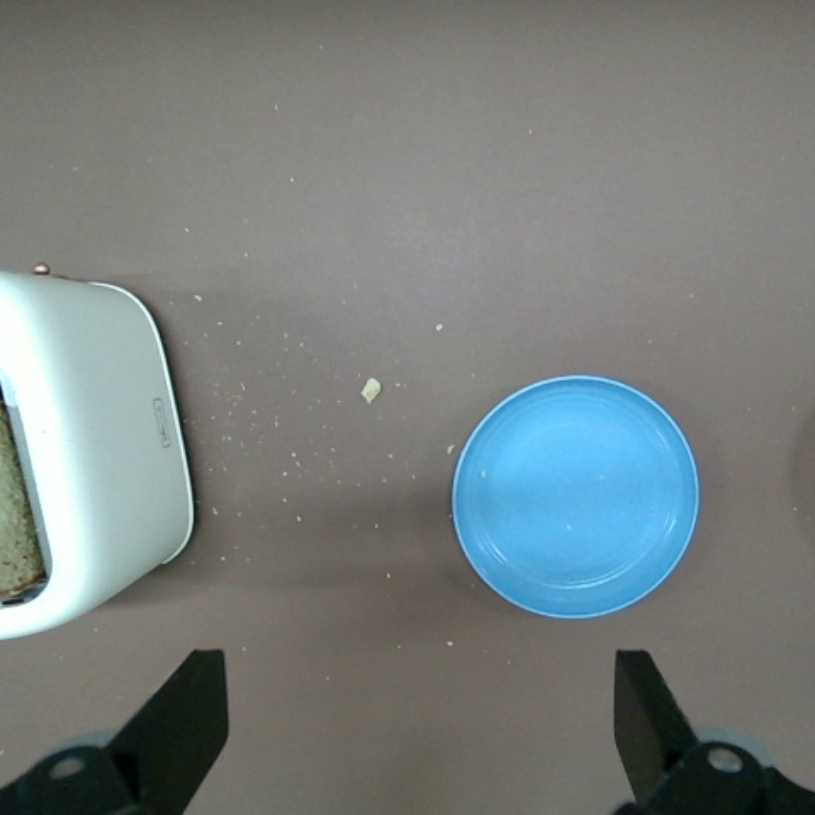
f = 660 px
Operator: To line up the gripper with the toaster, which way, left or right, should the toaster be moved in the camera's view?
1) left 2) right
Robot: 2) right
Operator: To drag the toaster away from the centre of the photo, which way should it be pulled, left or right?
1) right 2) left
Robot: 2) left
